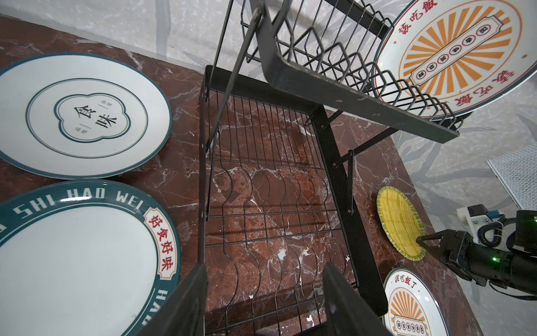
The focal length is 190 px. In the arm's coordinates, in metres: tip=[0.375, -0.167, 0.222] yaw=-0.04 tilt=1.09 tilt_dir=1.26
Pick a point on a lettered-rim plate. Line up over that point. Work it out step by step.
Lettered-rim plate: at (62, 196)
Where the gripper would land: (196, 285)
Gap right in the picture ~ -0.167 m
Gap up in the picture ~ 0.079 m
Picture right, in the arm's axes = (cos(yaw), sin(yaw)) = (cos(-0.04), sin(-0.04)) = (0.999, -0.040)
Picture up, in the arm's axes = (-sin(yaw), cos(yaw)) = (0.040, 0.999)
Move = gap right * picture right + gap up * picture up = -0.167 * (0.999, -0.040) + 0.079 * (0.040, 0.999) = (-0.164, 0.086) m
New position = tip + move = (0.375, -0.167) + (-0.164, 0.086) = (0.211, -0.081) m
Length of the move = sqrt((-0.164)**2 + 0.086**2) = 0.185 m
Lined up before the move (within 0.02 m)? 0.185 >= 0.02, so no
